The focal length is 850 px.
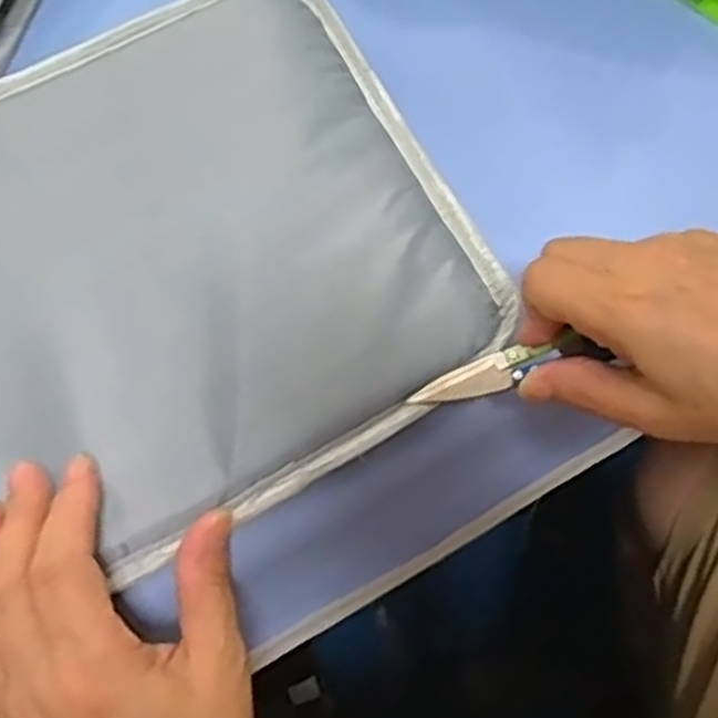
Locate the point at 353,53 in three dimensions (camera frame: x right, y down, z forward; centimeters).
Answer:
(-0.1, -14.6, 39.8)

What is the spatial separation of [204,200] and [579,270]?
0.180 meters

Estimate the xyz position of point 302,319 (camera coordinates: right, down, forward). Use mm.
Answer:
(-22, -19, 378)

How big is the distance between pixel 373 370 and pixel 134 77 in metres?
0.183

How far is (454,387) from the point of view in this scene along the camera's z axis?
34.6 cm

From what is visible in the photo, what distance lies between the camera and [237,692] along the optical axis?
1.070 ft

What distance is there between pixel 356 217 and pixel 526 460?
0.512 feet

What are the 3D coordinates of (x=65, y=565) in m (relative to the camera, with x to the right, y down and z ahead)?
(-0.094, 0.066, 0.310)

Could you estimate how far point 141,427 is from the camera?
1.207 feet

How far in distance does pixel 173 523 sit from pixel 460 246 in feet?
0.527

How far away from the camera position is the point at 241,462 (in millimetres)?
358

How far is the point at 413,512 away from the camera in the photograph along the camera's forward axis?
0.430 metres

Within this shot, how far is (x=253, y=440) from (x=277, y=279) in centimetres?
7.2

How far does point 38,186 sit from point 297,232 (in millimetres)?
115

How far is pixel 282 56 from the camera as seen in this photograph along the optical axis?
1.324ft

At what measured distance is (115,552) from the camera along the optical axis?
0.344 m

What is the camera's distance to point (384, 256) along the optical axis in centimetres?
37.9

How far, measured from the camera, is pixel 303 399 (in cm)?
36.5
